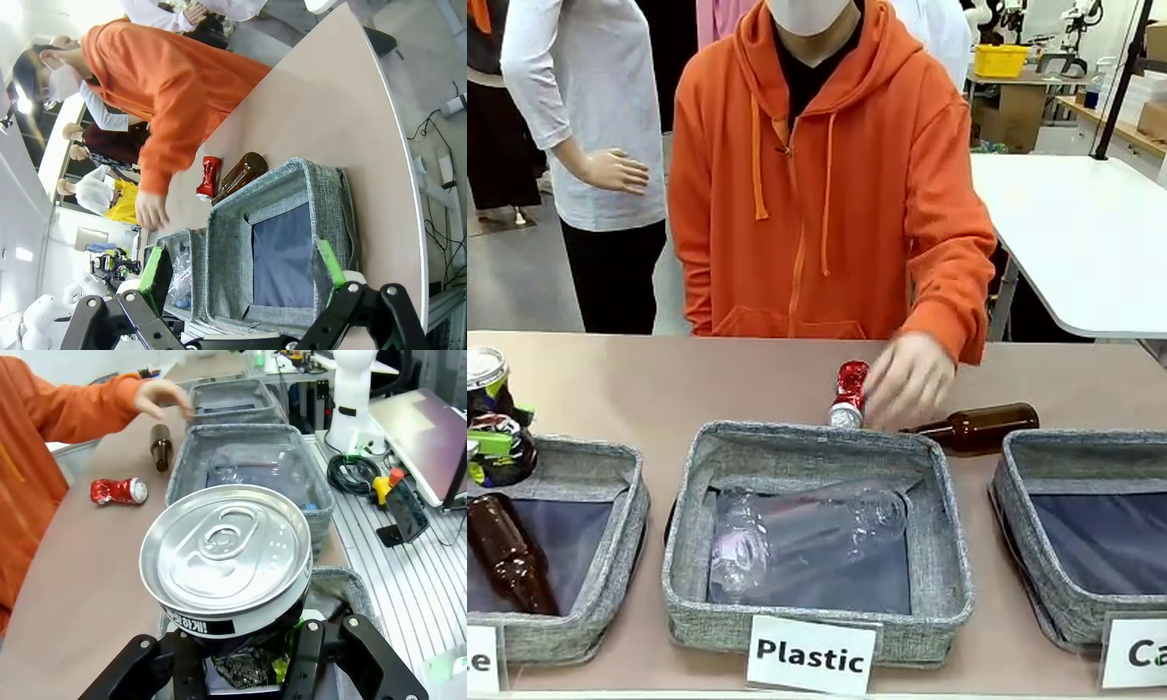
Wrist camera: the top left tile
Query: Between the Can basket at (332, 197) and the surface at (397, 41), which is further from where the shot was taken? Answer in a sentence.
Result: Depth comparison of the surface at (397, 41) and the Can basket at (332, 197): the farther is the surface at (397, 41).
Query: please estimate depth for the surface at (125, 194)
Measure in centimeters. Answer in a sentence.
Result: Seen from the camera, the surface at (125, 194) lies at a depth of 256.6 centimeters.
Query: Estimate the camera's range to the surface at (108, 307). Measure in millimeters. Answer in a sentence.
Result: The z-distance from the camera to the surface at (108, 307) is 94 millimeters.
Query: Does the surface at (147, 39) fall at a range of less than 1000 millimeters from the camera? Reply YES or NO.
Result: YES
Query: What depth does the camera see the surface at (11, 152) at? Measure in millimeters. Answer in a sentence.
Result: Seen from the camera, the surface at (11, 152) lies at a depth of 2578 millimeters.
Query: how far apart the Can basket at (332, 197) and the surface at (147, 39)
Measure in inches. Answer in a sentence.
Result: As the crow flies, the Can basket at (332, 197) to the surface at (147, 39) is 23.5 inches.
